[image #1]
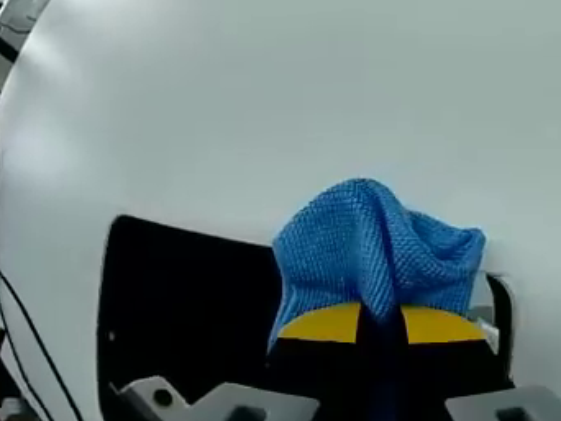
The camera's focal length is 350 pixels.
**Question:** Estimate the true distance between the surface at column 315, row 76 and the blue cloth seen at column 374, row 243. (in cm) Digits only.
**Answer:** 10.7

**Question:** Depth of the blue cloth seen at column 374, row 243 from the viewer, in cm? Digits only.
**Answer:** 10.2

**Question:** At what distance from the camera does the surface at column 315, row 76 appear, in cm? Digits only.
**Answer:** 17.2

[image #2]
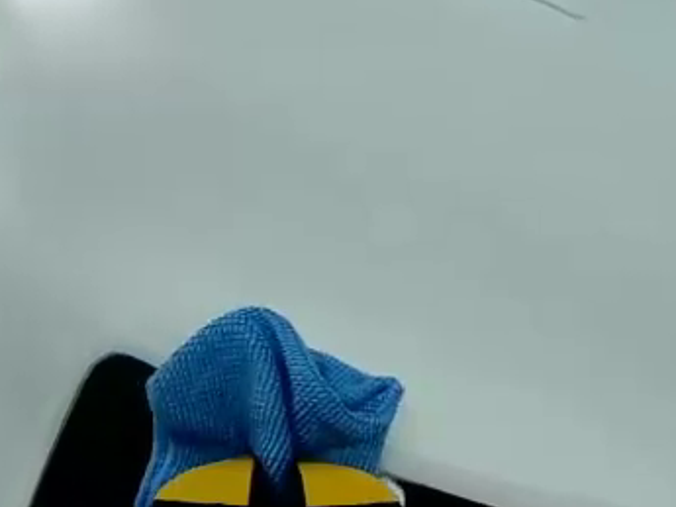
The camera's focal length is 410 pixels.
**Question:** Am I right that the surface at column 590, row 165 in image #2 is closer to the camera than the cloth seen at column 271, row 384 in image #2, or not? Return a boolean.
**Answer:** false

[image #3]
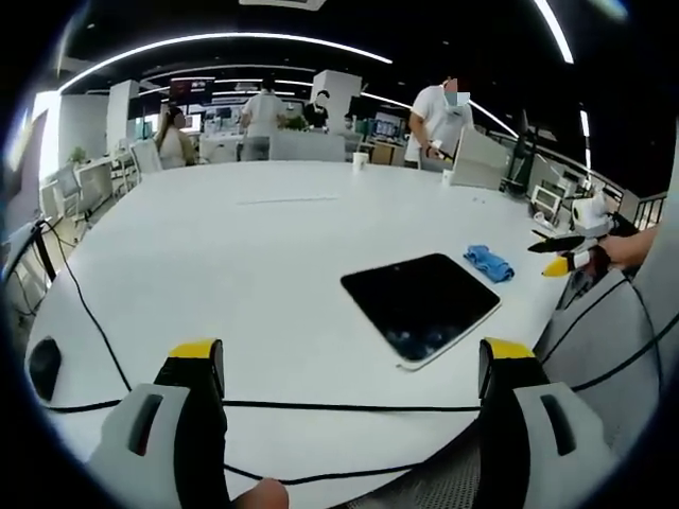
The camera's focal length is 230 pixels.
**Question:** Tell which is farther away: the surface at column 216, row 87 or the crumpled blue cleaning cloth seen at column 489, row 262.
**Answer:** surface at column 216, row 87

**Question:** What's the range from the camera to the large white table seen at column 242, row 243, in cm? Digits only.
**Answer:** 40.5

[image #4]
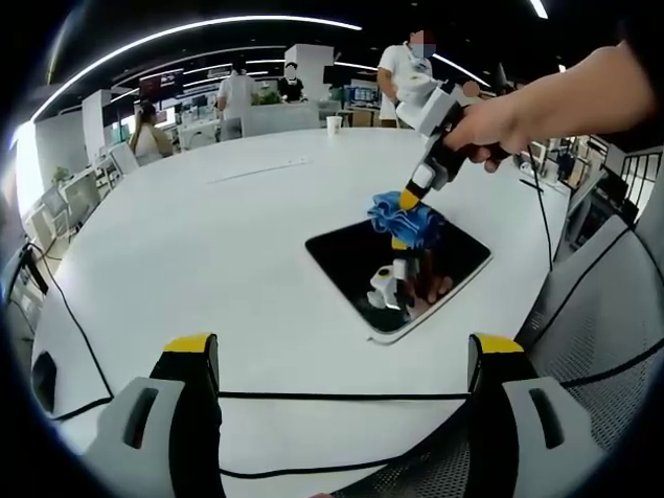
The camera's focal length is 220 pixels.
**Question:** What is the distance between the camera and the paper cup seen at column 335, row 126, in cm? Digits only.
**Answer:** 98.8

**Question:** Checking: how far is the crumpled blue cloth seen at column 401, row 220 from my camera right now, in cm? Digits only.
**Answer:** 30.1

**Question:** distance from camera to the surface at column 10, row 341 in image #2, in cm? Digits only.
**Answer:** 14.3

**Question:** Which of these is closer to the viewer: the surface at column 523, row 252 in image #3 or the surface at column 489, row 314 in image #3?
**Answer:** surface at column 489, row 314 in image #3

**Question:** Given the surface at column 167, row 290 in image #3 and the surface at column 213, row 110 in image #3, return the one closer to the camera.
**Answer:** surface at column 167, row 290 in image #3

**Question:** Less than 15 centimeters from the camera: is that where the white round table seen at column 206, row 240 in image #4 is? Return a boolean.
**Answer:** false

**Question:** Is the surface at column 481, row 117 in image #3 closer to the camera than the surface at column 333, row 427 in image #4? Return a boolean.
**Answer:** false

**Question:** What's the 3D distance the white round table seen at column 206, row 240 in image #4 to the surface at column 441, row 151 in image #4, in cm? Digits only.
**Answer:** 36.1

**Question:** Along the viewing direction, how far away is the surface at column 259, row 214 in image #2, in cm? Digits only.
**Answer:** 16.9

